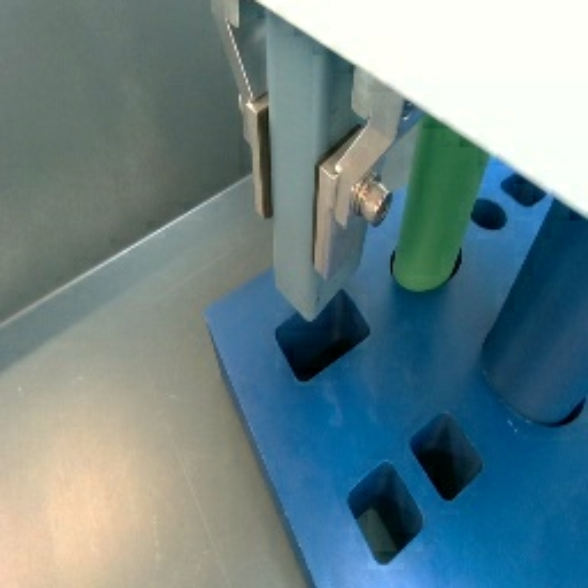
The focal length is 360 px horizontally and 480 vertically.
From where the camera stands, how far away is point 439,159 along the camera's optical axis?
0.495 ft

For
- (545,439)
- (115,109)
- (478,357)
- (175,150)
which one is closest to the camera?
(545,439)

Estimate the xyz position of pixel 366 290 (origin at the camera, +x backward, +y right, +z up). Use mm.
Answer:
(-196, 43, 1)

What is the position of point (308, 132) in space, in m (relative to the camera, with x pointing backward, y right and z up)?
(-0.115, 0.007, 0.039)

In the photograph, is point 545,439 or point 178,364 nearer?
point 545,439

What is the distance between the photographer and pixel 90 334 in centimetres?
25.4

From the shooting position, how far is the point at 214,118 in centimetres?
30.0

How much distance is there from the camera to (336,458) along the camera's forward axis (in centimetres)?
15.2

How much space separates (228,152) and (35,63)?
0.142 meters

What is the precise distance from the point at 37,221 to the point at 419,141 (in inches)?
10.17

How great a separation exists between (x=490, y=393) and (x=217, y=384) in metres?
0.153

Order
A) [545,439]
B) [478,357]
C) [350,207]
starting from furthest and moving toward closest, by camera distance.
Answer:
1. [478,357]
2. [545,439]
3. [350,207]

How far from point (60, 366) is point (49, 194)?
0.093 metres

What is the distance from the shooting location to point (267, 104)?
124mm

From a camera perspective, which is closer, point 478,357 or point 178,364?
point 478,357

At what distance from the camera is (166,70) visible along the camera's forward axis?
26.9 centimetres

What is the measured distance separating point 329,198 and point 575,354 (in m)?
0.098

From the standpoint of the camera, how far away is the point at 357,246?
0.159 metres

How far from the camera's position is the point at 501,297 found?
0.188 m

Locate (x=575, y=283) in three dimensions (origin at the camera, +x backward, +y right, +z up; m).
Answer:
(-0.116, 0.094, 0.003)

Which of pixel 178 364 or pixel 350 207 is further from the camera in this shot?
pixel 178 364

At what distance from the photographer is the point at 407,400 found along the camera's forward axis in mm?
163

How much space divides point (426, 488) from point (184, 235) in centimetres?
23.1
